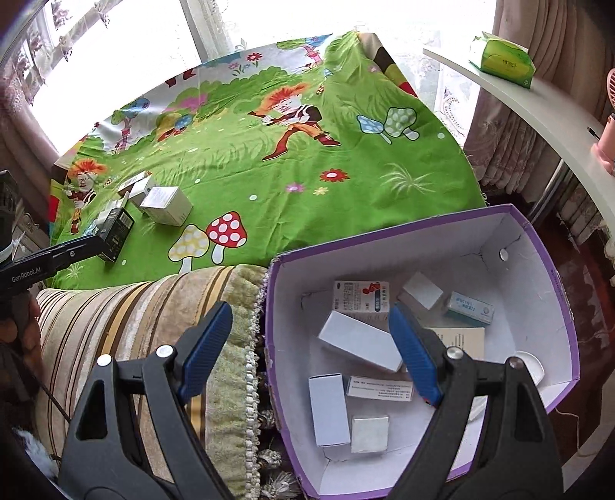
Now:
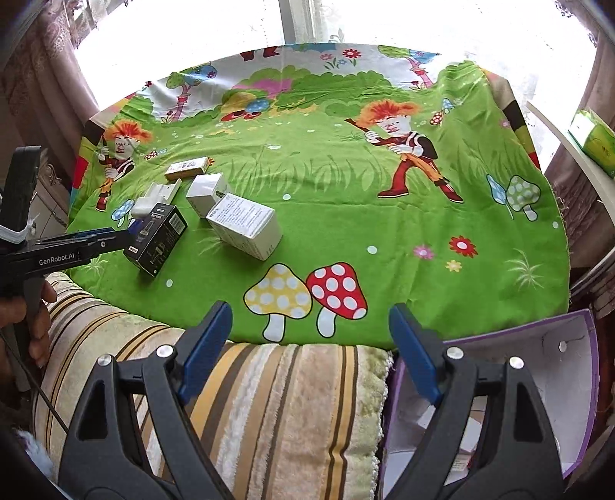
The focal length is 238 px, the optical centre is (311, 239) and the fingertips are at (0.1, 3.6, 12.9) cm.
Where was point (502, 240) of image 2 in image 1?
[377, 162]
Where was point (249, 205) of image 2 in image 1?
[166, 189]
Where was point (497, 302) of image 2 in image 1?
[373, 211]
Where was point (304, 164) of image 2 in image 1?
[212, 155]
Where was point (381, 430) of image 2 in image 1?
[255, 325]
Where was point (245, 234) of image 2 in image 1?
[161, 206]
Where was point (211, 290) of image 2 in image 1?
[149, 256]
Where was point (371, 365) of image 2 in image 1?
[244, 273]
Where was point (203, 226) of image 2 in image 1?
[144, 218]
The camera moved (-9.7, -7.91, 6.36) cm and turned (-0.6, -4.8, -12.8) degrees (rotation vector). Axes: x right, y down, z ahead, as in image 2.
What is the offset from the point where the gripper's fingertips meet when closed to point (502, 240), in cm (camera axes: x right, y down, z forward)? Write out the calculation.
In image 1: (377, 162)
Lens distortion: too large to triangulate
Estimated depth: about 20.8 cm
Right of the camera: about 22.0 cm
Down from the camera: about 0.2 cm
From the fingertips = (right, down, depth) - fingertips = (22.0, 0.2, 20.8) - (0.1, 3.6, 12.9) = (21.9, -3.4, 7.9) cm
Between the fingers? no
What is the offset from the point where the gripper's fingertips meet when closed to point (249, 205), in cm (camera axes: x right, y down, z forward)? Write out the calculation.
In image 1: (166, 189)
Lens distortion: too large to triangulate
Estimated depth: about 23.1 cm
Right of the camera: about -6.2 cm
Down from the camera: about -3.4 cm
From the fingertips = (right, down, depth) - fingertips = (-6.2, -3.4, 23.1) - (0.1, 3.6, 12.9) = (-6.3, -7.0, 10.2) cm
Between the fingers? no
